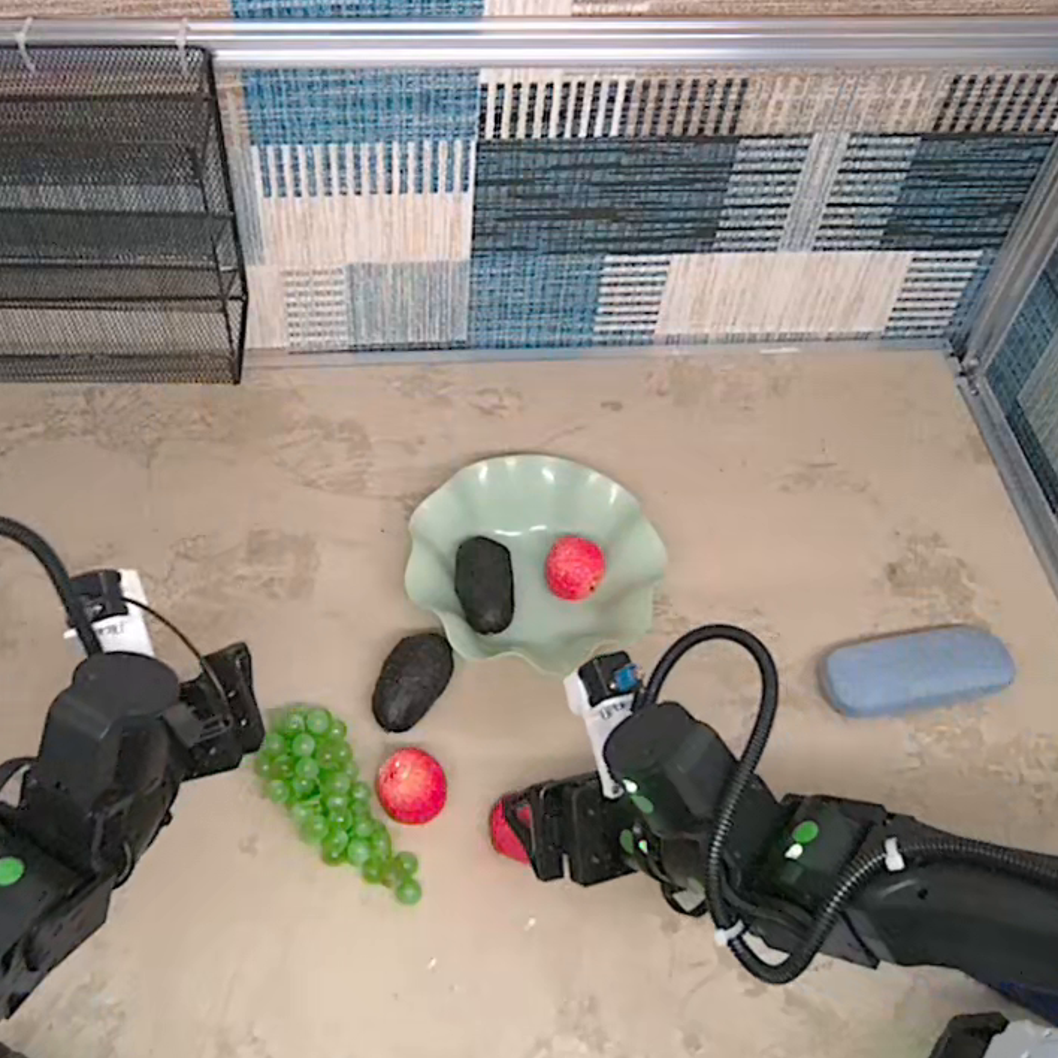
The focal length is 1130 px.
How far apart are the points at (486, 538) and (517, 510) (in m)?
0.05
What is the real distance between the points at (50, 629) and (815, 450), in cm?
77.1
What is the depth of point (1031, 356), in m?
1.18
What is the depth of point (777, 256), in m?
1.19
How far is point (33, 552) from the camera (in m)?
0.62
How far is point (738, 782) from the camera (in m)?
0.66
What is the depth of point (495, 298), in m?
1.23
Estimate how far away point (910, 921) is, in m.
0.57
